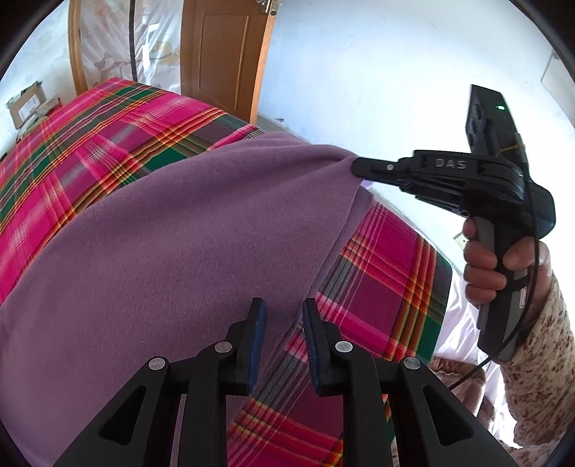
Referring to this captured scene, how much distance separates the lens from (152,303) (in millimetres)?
109

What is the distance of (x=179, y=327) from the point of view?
0.108 meters

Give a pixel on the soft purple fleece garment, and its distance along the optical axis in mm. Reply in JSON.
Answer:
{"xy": [173, 234], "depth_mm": 131}

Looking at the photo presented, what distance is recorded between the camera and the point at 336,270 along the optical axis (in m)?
0.154

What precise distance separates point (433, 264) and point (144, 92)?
1.544 feet

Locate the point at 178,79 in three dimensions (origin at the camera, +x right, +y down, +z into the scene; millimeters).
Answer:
(-908, -1399, 1292)

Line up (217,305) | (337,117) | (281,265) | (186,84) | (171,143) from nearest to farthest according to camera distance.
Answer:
(217,305) → (281,265) → (171,143) → (337,117) → (186,84)

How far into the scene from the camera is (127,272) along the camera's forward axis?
0.112 m

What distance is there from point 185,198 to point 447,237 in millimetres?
1333

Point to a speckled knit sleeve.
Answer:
(539, 359)

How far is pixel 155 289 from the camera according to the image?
11.3 centimetres

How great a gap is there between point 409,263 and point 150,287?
7.84 inches

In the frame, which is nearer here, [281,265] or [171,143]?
[281,265]

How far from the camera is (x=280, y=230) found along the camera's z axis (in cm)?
15.0

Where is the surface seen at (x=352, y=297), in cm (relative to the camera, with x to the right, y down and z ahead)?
(4.6, 3.6, 14.7)

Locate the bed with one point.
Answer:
(90, 144)

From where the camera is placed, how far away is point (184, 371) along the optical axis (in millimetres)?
65

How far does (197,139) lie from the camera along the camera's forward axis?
0.645ft

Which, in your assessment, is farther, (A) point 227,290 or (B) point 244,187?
(B) point 244,187

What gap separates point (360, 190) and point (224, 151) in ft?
0.419

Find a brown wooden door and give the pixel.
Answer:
(223, 54)
